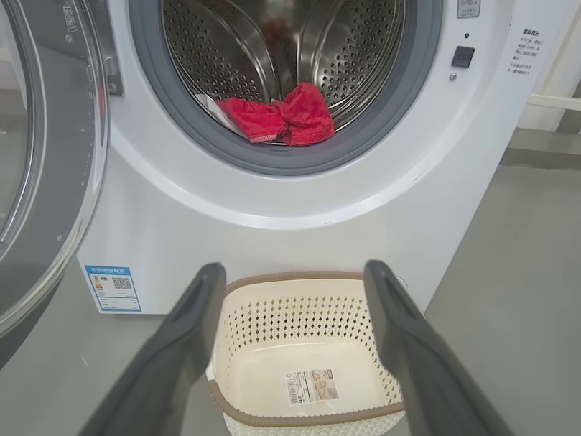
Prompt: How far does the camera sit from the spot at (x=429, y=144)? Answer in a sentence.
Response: By my estimate, the spot at (x=429, y=144) is 46.9 centimeters from the camera.

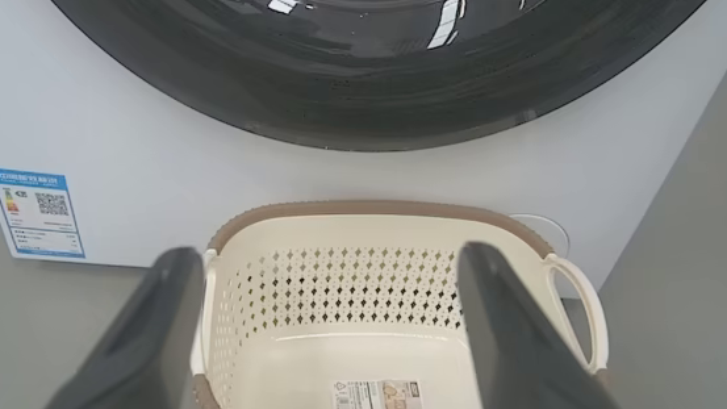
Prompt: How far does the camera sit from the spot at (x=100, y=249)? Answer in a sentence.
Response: By my estimate, the spot at (x=100, y=249) is 61.1 centimeters from the camera.

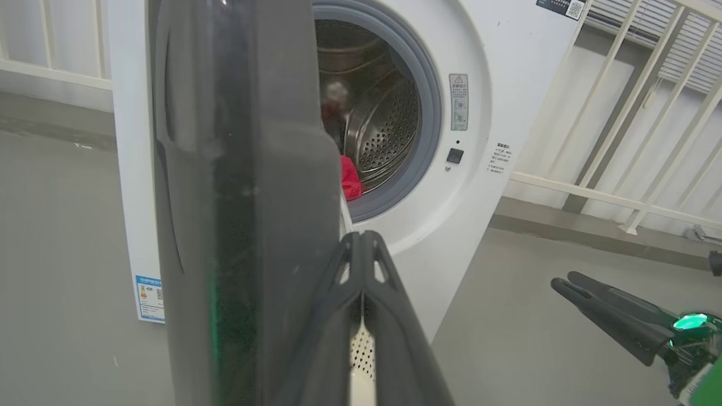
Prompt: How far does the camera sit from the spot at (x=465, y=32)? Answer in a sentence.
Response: By my estimate, the spot at (x=465, y=32) is 43.0 centimeters from the camera.

